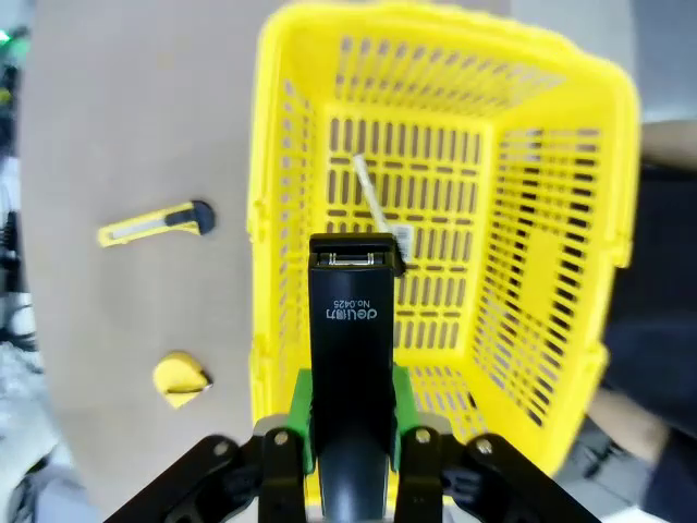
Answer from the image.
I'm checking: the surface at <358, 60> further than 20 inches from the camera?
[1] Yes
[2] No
2
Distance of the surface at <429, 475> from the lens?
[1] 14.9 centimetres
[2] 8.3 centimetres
2
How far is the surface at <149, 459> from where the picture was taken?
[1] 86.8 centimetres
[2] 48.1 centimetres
2
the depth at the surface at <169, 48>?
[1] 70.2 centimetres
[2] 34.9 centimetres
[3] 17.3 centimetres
2
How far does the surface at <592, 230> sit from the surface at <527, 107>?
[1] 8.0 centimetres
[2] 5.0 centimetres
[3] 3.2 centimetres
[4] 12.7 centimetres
4
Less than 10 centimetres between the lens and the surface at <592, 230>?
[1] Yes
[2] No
2
